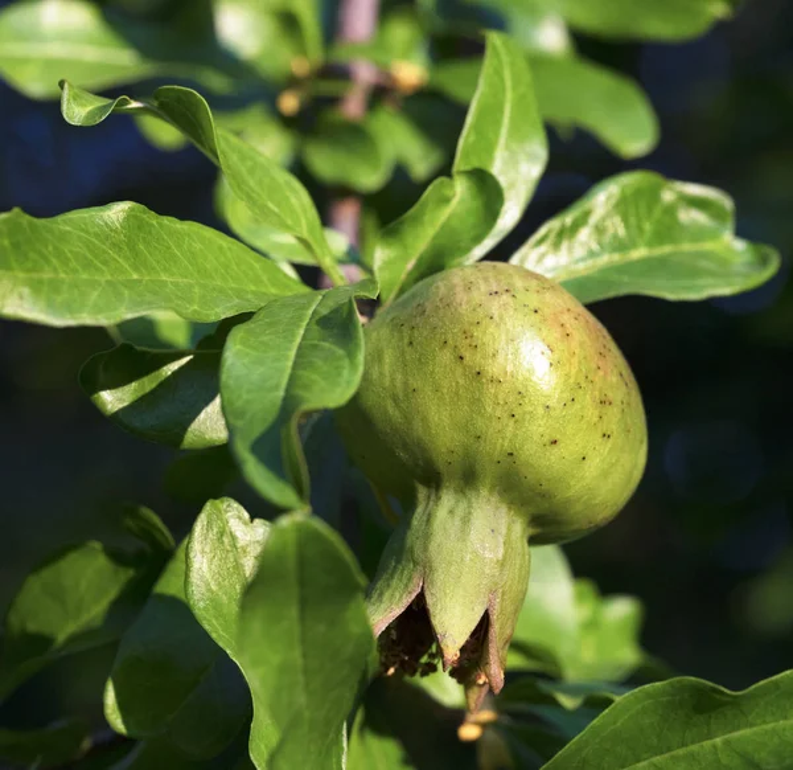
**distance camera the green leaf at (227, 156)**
28.2 cm

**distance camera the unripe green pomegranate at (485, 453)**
26.2 cm

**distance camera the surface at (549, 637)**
37.3 cm

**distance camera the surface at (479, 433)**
26.0 cm

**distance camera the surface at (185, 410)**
28.0 cm

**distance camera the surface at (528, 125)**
32.4 cm

